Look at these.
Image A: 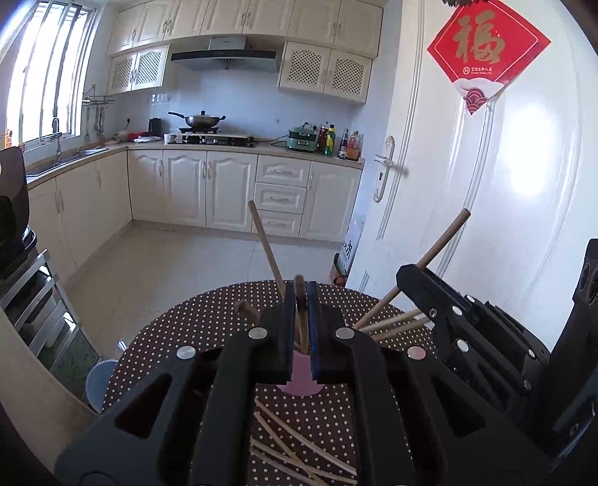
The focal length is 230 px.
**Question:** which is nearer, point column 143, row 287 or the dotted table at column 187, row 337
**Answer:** the dotted table at column 187, row 337

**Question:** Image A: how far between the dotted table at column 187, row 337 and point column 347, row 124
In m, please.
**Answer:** ~2.10 meters

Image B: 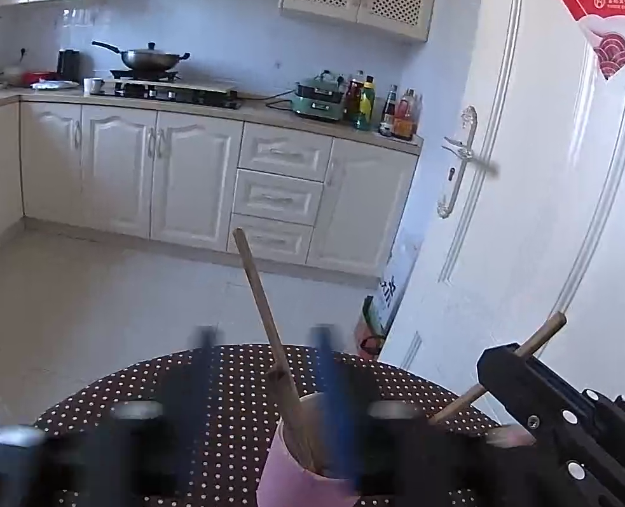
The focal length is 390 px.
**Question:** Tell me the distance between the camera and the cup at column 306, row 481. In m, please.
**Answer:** ~0.22 meters

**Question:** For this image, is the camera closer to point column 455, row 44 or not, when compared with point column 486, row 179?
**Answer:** no

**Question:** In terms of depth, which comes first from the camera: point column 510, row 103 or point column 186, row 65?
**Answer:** point column 510, row 103

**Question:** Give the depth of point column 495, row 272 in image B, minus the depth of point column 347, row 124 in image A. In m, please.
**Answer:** -1.30 meters

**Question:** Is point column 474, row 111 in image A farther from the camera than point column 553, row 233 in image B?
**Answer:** no

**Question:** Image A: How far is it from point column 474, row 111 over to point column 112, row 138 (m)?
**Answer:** ~2.74 meters

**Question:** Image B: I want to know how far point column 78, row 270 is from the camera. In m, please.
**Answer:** ~1.55 meters

